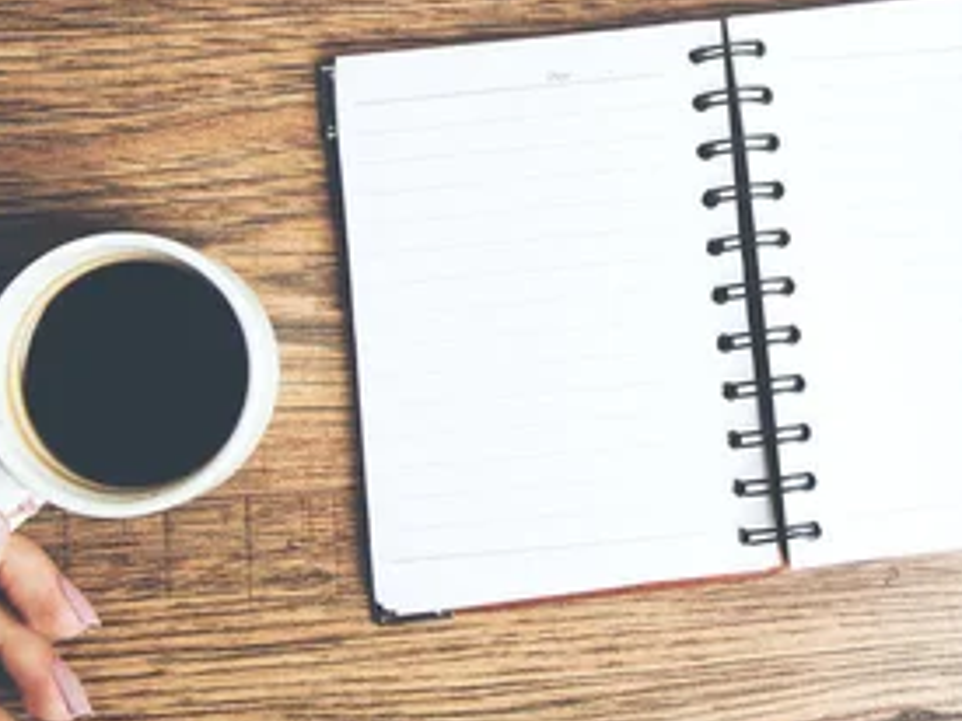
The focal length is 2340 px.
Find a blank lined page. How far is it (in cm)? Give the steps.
Pixel: (533, 320)
Endpoints: (519, 47), (554, 593)
Size in pixels = √((554 − 519)² + (593 − 47)²) = 547 px
Physical size ≈ 14.6 cm
Distance = focal length × physical size ÷ size in pixels = 2340 × 14.6 ÷ 547 = 62.5 cm
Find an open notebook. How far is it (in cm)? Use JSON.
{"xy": [743, 299], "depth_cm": 62.7}
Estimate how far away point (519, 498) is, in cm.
62.1
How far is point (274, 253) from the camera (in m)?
0.628
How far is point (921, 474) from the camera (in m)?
0.622
